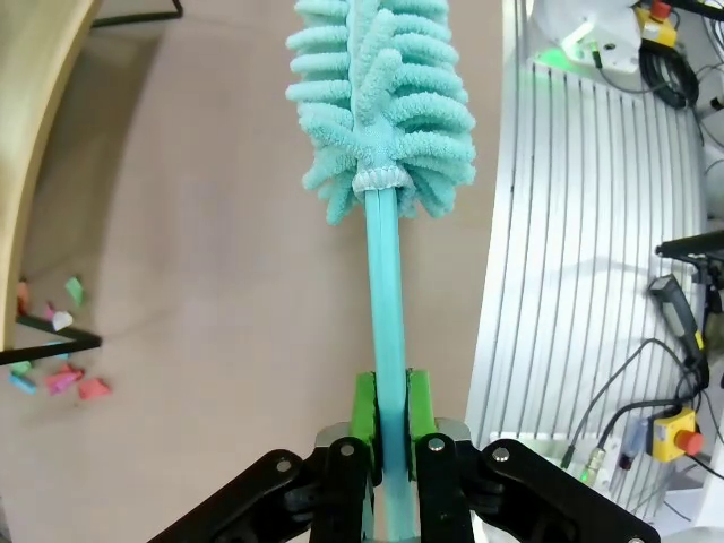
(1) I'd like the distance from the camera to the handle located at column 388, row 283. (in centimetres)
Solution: That's 12.4 centimetres.
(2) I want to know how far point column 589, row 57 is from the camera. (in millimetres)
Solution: Around 553 millimetres.
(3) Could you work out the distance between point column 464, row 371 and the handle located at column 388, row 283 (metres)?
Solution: Roughly 0.306 metres.
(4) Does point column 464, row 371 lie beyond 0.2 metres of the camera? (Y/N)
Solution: Y
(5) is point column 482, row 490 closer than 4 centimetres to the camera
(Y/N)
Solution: N
